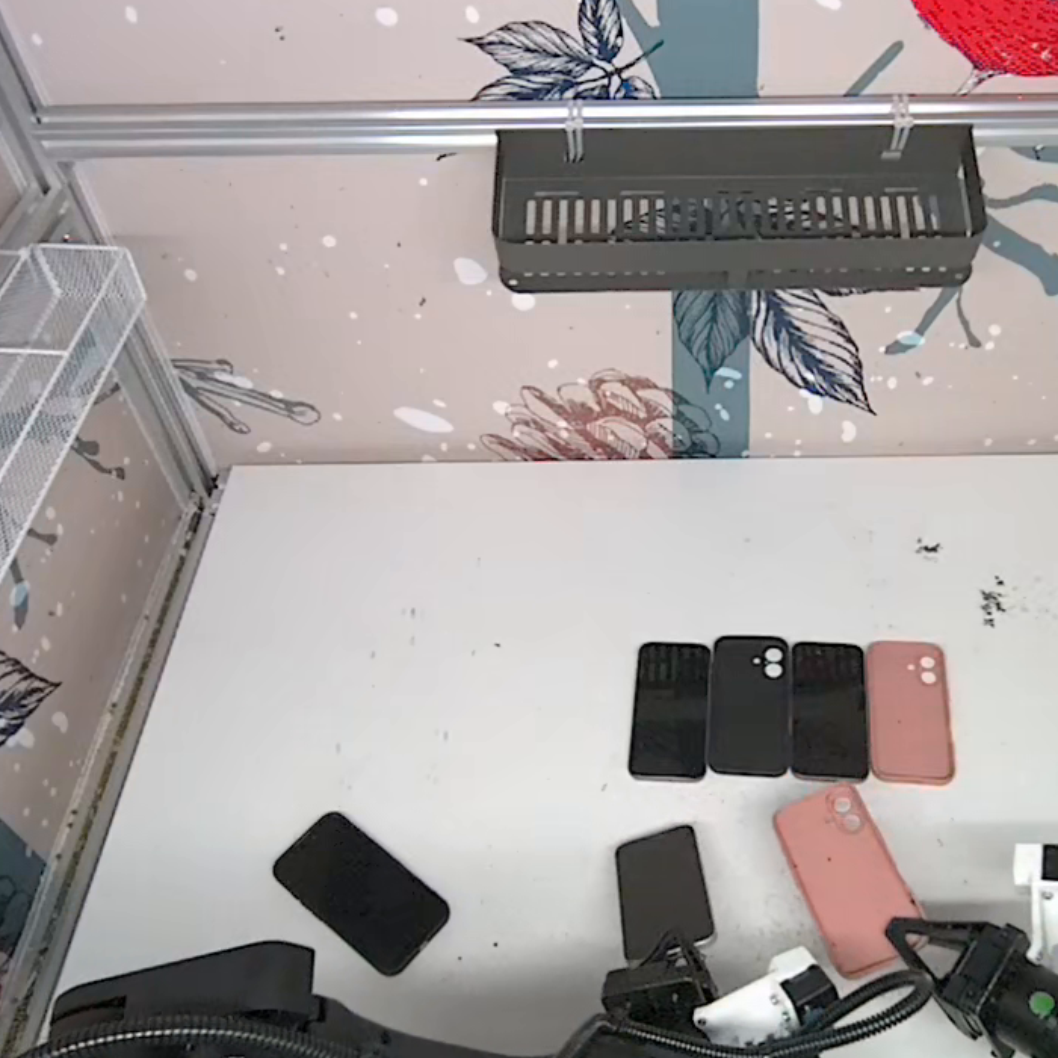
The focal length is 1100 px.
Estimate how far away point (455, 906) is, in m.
0.915
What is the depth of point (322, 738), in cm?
102.3
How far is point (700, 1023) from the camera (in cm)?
71.4
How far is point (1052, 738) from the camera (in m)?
1.019
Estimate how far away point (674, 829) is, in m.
0.944
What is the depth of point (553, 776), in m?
1.000
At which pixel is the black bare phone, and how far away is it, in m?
(827, 679), 1.064 m
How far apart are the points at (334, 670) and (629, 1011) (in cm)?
50.7
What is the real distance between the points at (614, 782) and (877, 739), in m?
0.245
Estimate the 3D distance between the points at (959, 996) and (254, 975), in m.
0.457
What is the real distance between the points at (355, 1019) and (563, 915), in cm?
44.7
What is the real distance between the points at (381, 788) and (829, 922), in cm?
41.8
